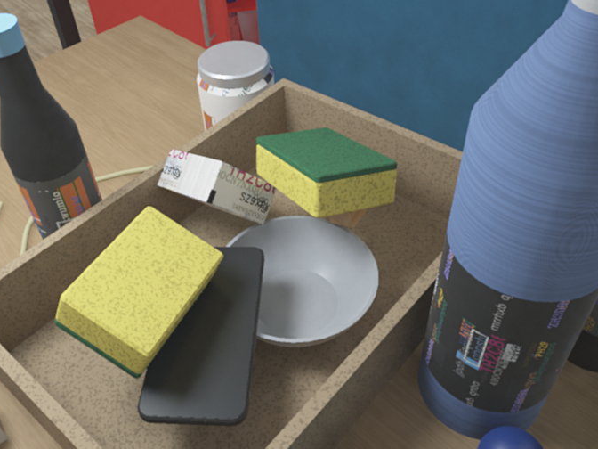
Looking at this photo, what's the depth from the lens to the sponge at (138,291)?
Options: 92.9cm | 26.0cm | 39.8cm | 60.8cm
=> 39.8cm
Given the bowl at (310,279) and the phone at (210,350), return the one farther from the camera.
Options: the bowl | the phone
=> the bowl
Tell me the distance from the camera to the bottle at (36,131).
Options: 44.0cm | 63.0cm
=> 44.0cm
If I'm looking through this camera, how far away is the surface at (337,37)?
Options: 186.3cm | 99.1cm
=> 99.1cm
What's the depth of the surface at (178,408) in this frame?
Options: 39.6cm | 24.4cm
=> 39.6cm
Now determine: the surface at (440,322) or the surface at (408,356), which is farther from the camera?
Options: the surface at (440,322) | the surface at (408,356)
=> the surface at (408,356)
